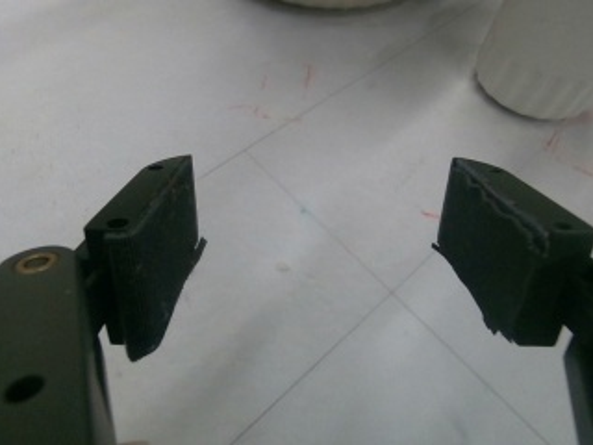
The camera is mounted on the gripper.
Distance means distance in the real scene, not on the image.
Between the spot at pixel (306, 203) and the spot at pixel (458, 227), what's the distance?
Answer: 82mm
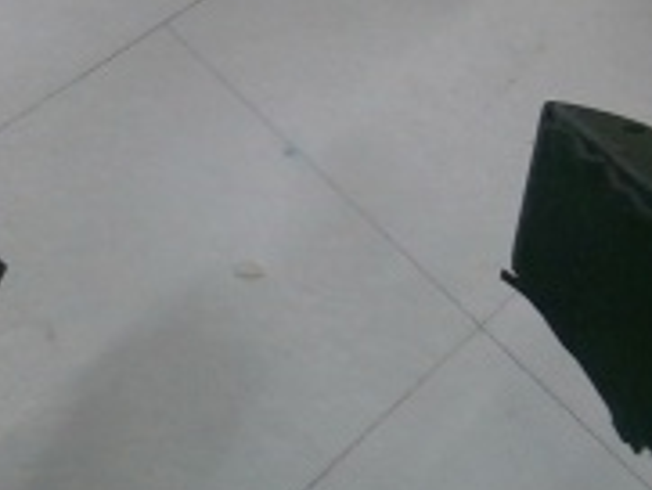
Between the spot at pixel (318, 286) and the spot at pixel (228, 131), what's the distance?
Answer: 38mm
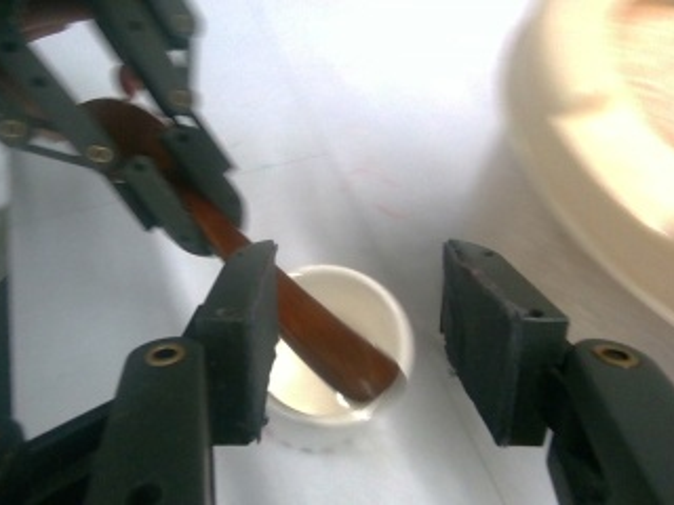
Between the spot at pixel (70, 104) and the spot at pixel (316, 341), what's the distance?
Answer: 97mm
